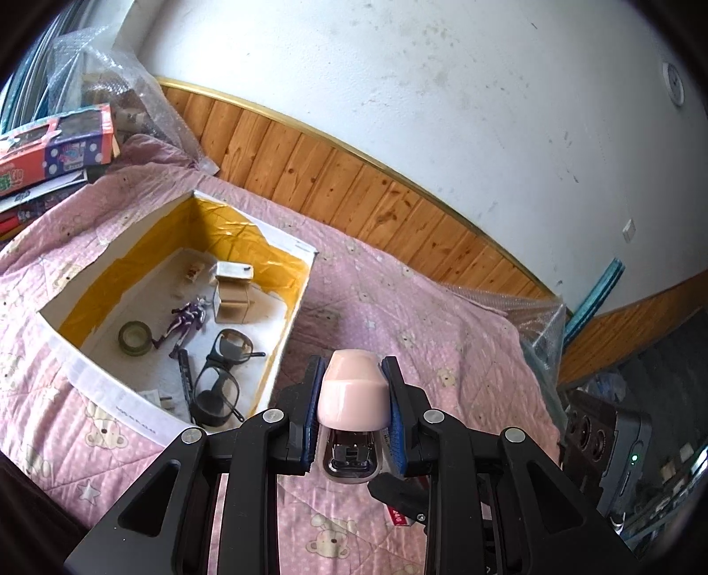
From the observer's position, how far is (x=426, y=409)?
0.09 metres

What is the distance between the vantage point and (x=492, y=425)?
19.19 inches

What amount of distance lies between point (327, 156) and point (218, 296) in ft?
1.60

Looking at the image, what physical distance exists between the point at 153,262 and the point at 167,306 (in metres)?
0.07

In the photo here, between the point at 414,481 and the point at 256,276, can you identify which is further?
the point at 256,276

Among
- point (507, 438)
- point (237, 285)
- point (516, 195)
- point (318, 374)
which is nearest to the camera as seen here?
point (507, 438)

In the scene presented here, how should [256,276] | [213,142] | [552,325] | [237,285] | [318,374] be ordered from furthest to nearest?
[552,325]
[213,142]
[256,276]
[237,285]
[318,374]

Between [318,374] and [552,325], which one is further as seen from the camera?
[552,325]

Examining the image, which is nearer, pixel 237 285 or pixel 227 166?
pixel 237 285

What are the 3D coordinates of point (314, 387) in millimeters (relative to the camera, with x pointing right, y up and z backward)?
(-13, -34, -95)

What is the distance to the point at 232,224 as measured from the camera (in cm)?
38.2

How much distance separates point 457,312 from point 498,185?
411mm

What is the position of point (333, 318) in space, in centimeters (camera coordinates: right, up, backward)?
(-3.0, -4.5, -49.8)

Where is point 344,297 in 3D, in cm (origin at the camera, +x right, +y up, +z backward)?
(-1.2, -0.9, -55.9)

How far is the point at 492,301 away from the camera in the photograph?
90.7cm

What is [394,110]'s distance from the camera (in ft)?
1.88

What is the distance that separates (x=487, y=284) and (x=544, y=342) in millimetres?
425

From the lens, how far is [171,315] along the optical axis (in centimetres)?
31.9

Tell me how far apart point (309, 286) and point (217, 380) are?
278 millimetres

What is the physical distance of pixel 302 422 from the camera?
0.248 ft

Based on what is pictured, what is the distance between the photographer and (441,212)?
0.74 metres

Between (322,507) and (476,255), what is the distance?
0.81 meters

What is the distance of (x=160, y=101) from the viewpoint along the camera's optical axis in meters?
0.43
